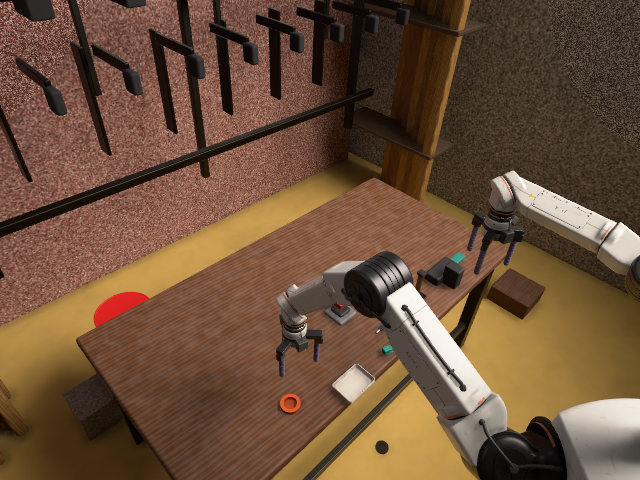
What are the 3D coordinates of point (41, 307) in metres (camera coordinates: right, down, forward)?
(-1.662, 0.403, 2.679)

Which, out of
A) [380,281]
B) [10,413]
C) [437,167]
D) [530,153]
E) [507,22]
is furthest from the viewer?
[437,167]

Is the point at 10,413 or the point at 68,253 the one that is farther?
the point at 68,253

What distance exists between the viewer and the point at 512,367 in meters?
2.50

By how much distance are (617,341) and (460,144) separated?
1675 millimetres

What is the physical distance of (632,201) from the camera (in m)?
2.73

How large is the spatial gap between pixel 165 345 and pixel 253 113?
1.96 m

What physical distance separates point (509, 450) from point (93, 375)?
2.00m

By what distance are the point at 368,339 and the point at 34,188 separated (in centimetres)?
188.9

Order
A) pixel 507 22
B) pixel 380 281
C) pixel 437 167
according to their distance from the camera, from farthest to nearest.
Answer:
pixel 437 167, pixel 507 22, pixel 380 281

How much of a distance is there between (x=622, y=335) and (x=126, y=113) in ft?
10.43

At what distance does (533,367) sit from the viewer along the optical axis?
2.51 metres

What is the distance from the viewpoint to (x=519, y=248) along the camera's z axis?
3.31 metres

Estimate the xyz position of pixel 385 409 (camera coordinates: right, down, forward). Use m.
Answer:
(0.332, 0.859, 2.275)

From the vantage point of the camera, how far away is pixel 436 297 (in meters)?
1.87

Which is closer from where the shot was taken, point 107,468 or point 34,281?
point 107,468

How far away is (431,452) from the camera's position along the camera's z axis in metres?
2.12

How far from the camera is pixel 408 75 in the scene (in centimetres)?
323.1

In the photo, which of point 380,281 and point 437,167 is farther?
point 437,167

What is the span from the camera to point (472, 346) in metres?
2.60

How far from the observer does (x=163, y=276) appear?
2923 millimetres

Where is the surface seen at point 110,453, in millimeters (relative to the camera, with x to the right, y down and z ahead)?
(-955, 973, 2046)

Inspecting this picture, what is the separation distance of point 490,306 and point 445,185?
3.922 ft
